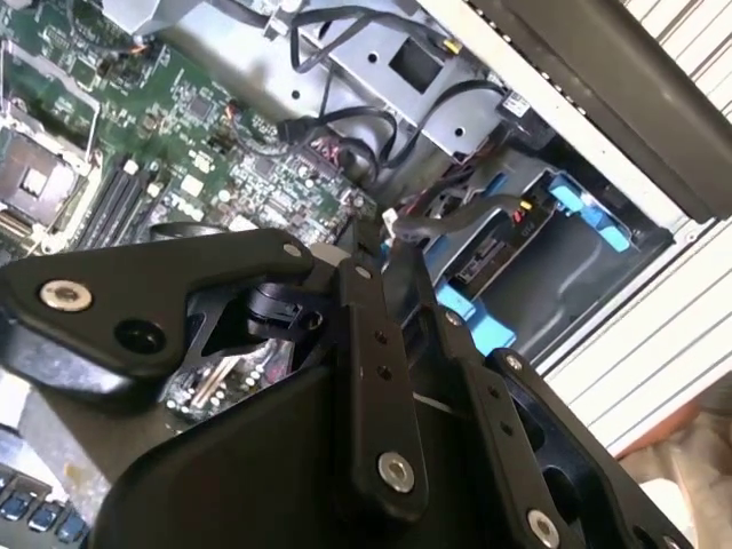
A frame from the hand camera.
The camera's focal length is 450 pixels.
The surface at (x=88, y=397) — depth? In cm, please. 6.4 cm from the camera.
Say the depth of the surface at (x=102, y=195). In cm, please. 33.2 cm, roughly.
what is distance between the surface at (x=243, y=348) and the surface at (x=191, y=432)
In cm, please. 3.8 cm
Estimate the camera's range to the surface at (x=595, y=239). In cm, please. It's roughly 25.9 cm from the lens.
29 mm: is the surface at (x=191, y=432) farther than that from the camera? yes
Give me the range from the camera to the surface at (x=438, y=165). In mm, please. About 349 mm.
